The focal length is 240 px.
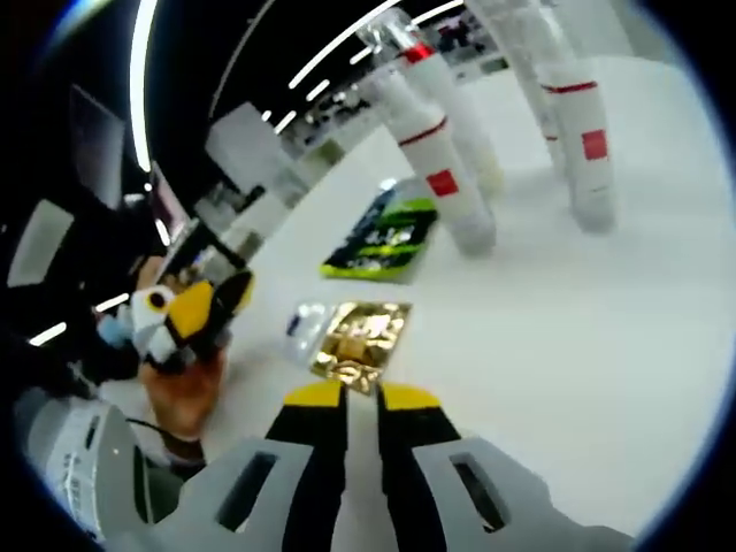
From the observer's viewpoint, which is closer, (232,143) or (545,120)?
(545,120)

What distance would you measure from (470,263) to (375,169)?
0.33 m

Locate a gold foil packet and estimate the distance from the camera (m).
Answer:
[363, 334], 0.165 m

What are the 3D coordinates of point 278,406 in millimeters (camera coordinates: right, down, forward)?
(-67, 102, 166)

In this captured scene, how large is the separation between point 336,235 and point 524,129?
282 mm

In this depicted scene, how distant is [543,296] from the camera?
0.10 m

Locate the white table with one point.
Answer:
(598, 345)

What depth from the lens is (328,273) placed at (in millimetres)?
247

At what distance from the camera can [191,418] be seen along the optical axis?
0.19 metres

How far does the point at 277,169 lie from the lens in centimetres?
387.4

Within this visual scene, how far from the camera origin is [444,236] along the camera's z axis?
0.18 meters

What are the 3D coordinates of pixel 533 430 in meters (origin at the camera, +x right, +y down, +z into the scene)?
(0.068, 0.062, 0.066)

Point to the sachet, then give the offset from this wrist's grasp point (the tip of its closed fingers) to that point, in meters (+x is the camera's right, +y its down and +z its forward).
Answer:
(385, 242), offset (0.008, -0.087, 0.089)

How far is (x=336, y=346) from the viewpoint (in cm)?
17.4

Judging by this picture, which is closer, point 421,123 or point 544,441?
point 544,441

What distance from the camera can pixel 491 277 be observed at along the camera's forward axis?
0.13 metres

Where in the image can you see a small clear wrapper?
(301, 324)

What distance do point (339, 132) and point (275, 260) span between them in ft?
10.02

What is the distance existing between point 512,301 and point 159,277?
28.28 inches

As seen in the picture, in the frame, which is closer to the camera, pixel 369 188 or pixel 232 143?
pixel 369 188

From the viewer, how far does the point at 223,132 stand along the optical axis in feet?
10.63
